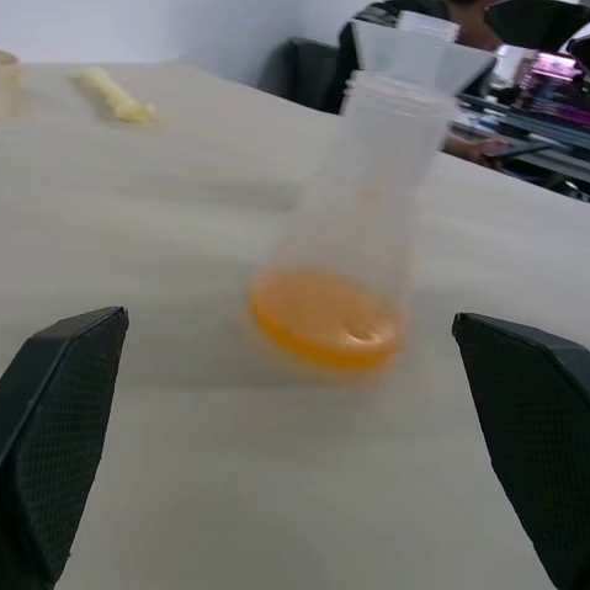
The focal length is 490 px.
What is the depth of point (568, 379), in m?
0.068
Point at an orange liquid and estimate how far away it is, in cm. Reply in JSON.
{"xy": [329, 319], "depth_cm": 24.9}
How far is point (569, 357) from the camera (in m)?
0.071
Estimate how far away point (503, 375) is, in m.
0.083
